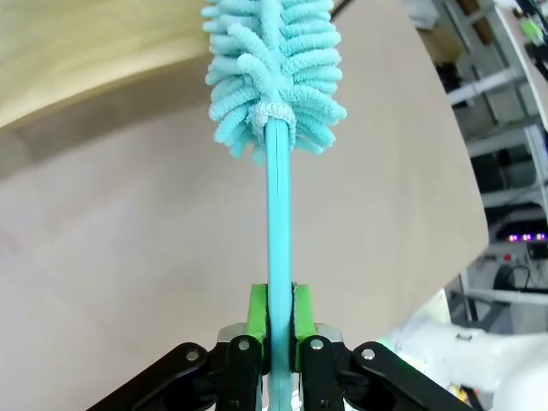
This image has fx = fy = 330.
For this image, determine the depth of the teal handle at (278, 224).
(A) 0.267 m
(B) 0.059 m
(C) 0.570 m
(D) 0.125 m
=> D
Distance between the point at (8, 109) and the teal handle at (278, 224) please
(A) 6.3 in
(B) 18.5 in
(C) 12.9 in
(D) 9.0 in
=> D
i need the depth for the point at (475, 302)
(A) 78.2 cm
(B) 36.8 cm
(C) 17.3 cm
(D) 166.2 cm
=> D
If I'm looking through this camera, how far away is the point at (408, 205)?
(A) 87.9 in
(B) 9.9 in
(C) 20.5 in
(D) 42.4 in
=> C
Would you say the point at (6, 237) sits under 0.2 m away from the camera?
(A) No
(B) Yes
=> A
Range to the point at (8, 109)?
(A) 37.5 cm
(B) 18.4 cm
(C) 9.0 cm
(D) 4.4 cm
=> B
